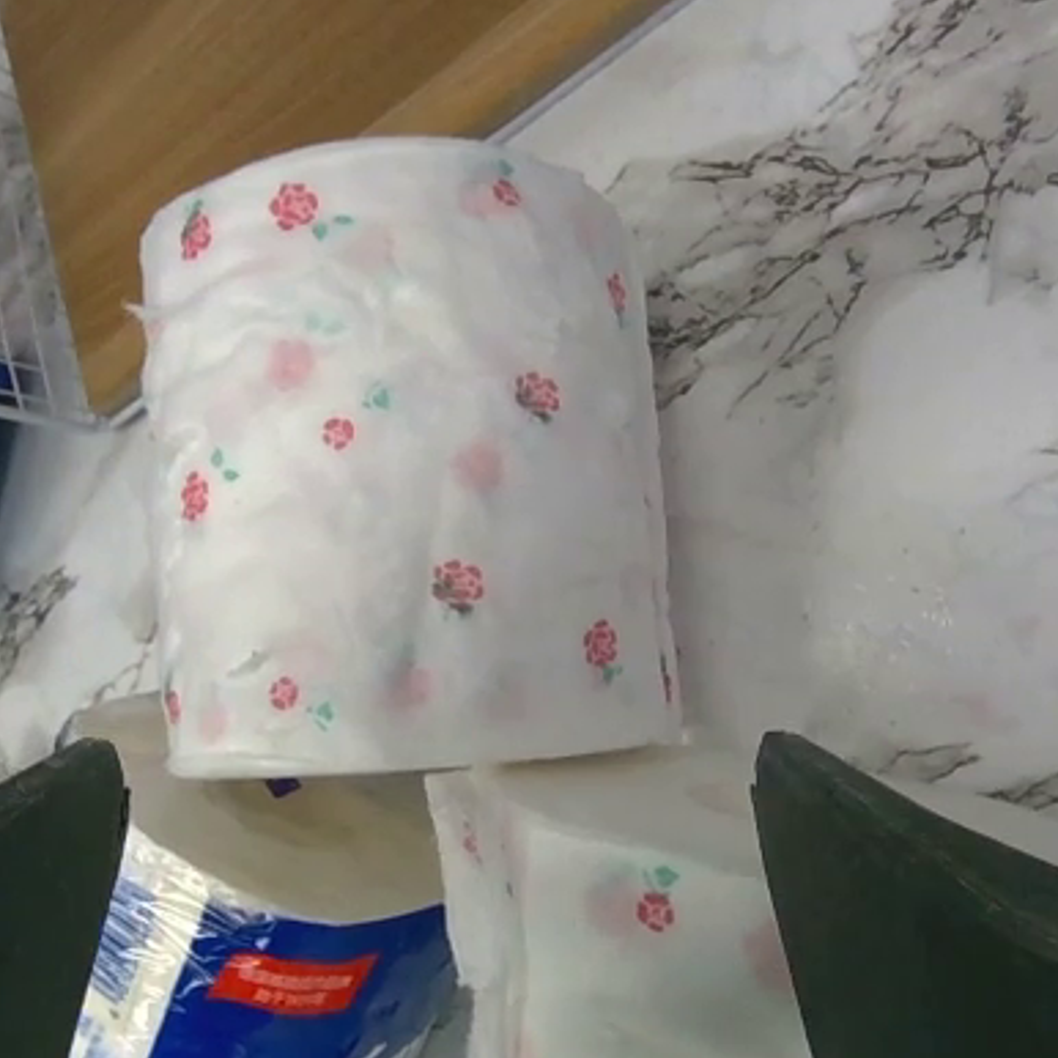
width check, the white roll at (x=401, y=382) vs 20 cm: is it wider
True or false?
=> false
